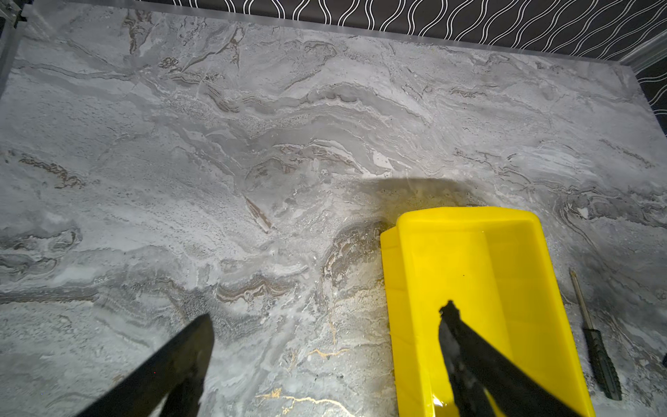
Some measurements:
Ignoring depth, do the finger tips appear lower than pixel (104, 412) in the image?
No
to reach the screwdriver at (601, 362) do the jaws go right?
Yes
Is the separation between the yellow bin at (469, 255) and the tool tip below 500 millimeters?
Yes
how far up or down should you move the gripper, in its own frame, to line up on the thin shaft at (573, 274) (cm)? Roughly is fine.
15 centimeters down
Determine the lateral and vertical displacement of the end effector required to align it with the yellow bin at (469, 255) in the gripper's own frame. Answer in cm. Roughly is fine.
19 centimeters right, 12 centimeters down
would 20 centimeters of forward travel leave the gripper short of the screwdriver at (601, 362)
No
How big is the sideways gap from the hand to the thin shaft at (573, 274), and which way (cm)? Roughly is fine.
35 centimeters right
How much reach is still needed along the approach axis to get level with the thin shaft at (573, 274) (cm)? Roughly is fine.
About 19 centimeters
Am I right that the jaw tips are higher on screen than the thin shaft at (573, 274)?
No
